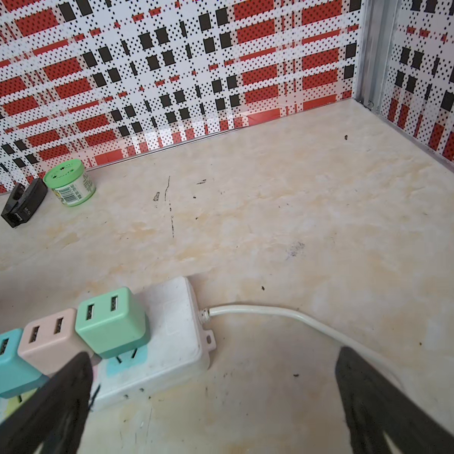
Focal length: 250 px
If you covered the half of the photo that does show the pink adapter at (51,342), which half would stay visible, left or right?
right
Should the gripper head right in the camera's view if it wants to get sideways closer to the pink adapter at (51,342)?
no
